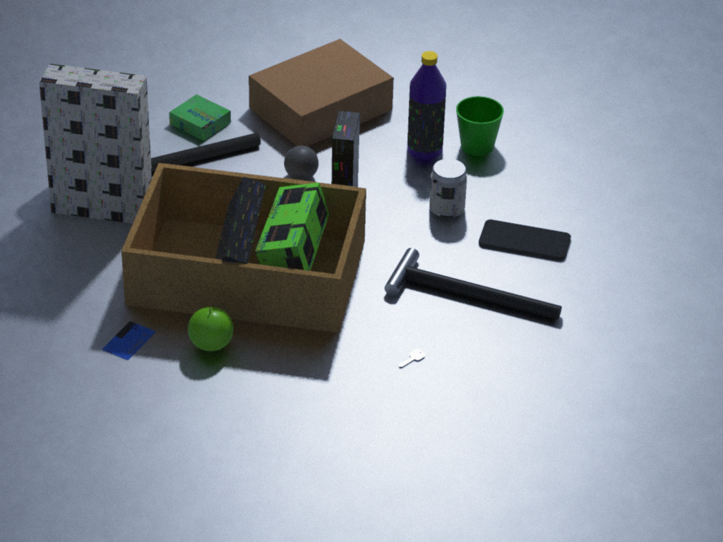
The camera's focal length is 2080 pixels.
| 3D dist the box @ <241, 222> to the card @ <128, 340> | 28 centimetres |
| the card @ <128, 340> depth (from camera) | 355 centimetres |
| viewer distance to the box @ <241, 222> | 357 centimetres |
| the bottle @ <426, 109> camera depth | 390 centimetres |
| the surface at <242, 260> camera range | 353 centimetres |
